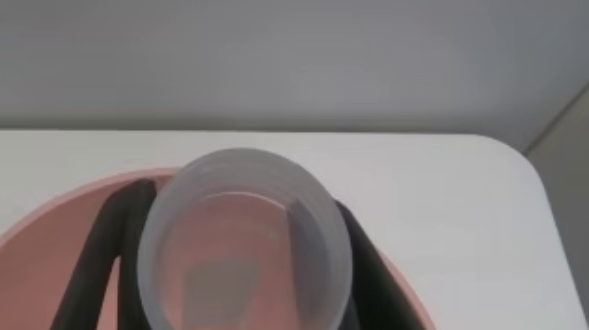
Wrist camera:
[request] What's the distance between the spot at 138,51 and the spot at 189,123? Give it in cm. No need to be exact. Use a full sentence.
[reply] The direct distance between the spot at 138,51 and the spot at 189,123 works out to 5 centimeters.
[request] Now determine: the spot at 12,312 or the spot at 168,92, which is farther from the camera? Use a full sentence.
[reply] Of the two, the spot at 12,312 and the spot at 168,92, the farther is the spot at 168,92.
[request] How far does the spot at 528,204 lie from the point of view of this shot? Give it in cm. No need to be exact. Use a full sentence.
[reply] From the viewpoint of this photo, the spot at 528,204 is 30 centimeters away.
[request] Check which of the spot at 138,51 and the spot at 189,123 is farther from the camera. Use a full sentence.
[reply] Checking the spot at 138,51 against the spot at 189,123, the farther from the camera turns out to be the spot at 189,123.
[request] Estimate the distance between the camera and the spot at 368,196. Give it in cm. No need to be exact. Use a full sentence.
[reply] Seen from the camera, the spot at 368,196 lies at a depth of 29 centimeters.
